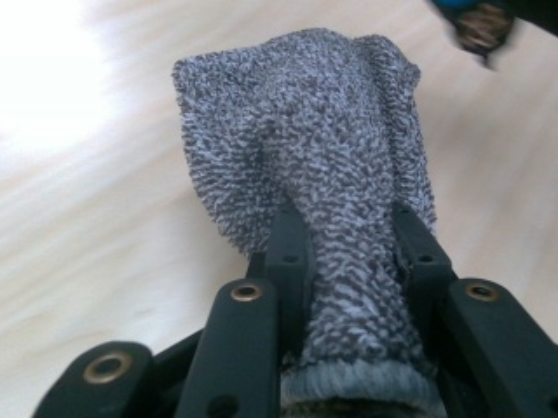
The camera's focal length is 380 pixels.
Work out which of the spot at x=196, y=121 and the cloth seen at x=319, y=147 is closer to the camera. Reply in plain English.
It looks like the cloth seen at x=319, y=147 is nearer.
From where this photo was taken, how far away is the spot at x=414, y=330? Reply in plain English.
Depth: 7.6 cm.
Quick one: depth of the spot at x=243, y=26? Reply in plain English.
Approximately 27.2 cm.
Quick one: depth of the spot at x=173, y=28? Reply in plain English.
Close to 25.9 cm.
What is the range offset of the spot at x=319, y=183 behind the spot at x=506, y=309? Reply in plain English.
Around 3.0 cm deeper.
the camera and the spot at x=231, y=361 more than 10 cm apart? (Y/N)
N
